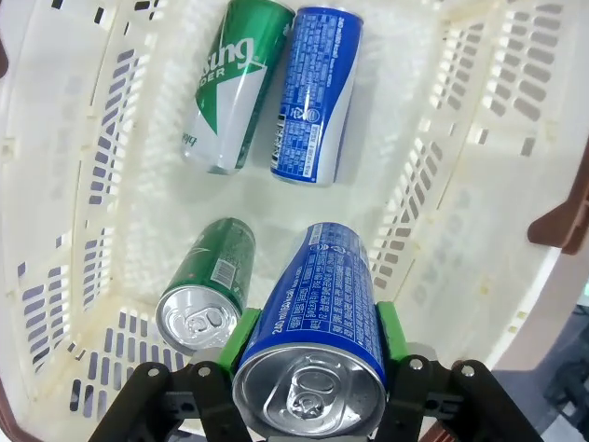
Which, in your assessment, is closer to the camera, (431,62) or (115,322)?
(431,62)

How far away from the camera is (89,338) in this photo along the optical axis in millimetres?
249

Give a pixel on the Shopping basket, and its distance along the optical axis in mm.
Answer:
(461, 174), 189 mm

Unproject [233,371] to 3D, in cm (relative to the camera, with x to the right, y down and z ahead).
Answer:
(-2.0, 4.9, 10.1)

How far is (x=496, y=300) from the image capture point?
0.429 ft

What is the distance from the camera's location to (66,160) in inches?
6.65

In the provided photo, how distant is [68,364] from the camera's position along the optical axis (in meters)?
0.214

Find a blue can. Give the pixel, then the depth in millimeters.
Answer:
[317, 323], 104 millimeters

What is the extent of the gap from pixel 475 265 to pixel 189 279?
15.4 centimetres

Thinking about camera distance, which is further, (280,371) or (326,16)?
(326,16)

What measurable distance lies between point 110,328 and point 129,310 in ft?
0.113

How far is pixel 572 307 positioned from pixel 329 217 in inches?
16.09

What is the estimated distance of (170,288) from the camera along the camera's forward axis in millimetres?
181

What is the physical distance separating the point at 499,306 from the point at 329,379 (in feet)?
0.283

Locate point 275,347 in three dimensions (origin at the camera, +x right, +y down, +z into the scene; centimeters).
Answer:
(-0.6, 3.8, 9.6)

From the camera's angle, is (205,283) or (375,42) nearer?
(205,283)

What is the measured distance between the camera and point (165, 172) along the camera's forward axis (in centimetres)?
28.3

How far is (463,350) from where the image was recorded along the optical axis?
0.463ft

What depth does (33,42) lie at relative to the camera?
0.328ft
